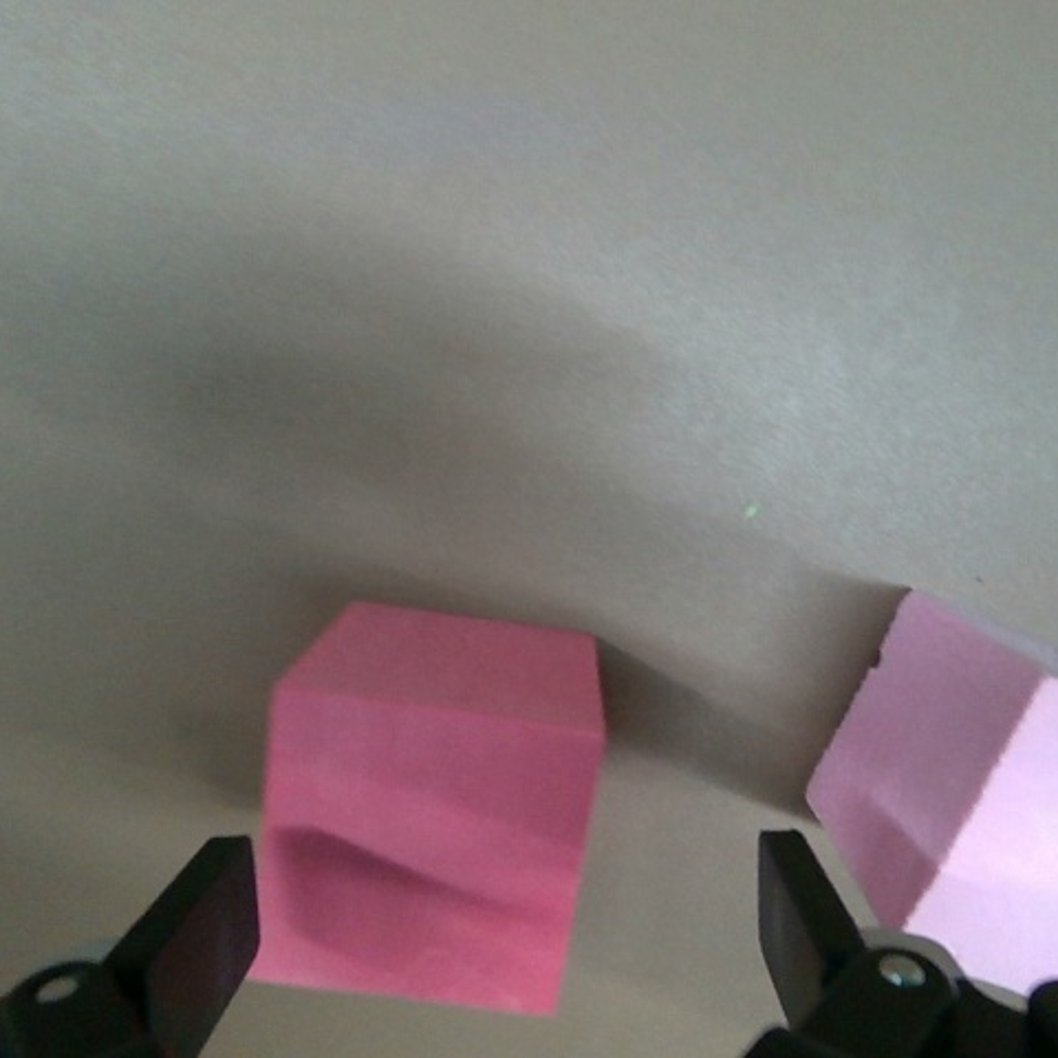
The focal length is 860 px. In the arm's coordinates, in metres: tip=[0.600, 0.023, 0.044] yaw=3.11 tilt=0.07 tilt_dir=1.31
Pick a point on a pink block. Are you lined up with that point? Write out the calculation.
Pink block: pixel (435, 750)
Going straight down, the gripper lands at: (509, 843)
Offset right in the picture ≈ -0.012 m
Offset up in the picture ≈ 0.024 m
Picture right, in the arm's axes = (cos(yaw), sin(yaw)) = (cos(3.11), sin(3.11)) = (-1.000, 0.032)
Picture up, in the arm's axes = (-sin(yaw), cos(yaw)) = (-0.032, -1.000)
Move = offset right × picture right + offset up × picture up = -0.012 × (-1.000, 0.032) + 0.024 × (-0.032, -1.000) = (0.011, -0.024) m
New position = tip + move = (0.600, 0.023) + (0.011, -0.024) = (0.611, -0.001) m
Distance to move = √(0.011² + (-0.024)²) = 0.026 m
Lined up (within 0.02 m)? 0.026 ≥ 0.02, so no
